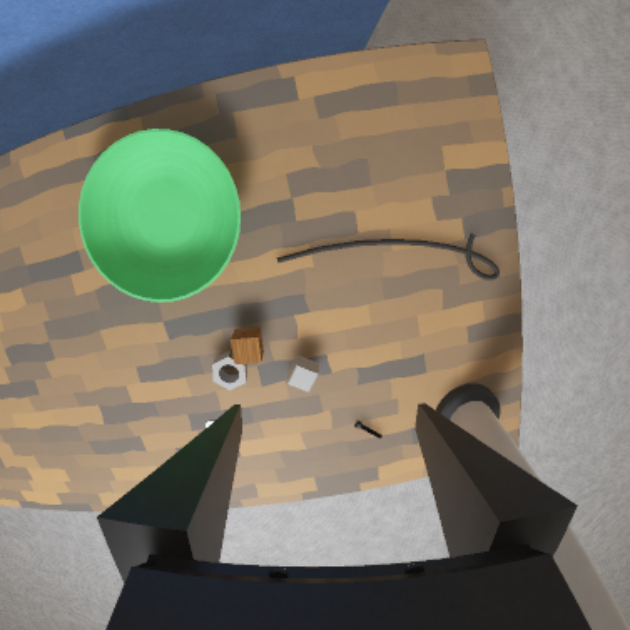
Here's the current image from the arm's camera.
Is the bowl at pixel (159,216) left or right of the gripper, and by how much (mm)? Tell me briefly. Close to 176 mm to the left.
Check whether the end effector's approach axis comes within 40 mm of the block at pixel (248,346). no
What lateral correction lines the TCP up with the cube at pixel (303,373) (mm)? Tell me briefly. Best guess: 15 mm to the left.
Could you estimate how far the cube at pixel (303,373) is from the camera (mm)? Tell me briefly. 471 mm, roughly.
